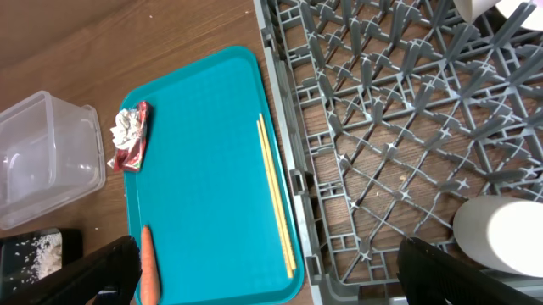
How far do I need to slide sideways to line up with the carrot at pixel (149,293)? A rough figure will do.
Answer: left by 194 mm
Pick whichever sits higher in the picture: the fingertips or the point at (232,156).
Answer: the point at (232,156)
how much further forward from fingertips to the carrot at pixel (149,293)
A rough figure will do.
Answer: roughly 233 mm
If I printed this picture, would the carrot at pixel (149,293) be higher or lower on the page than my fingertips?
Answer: lower
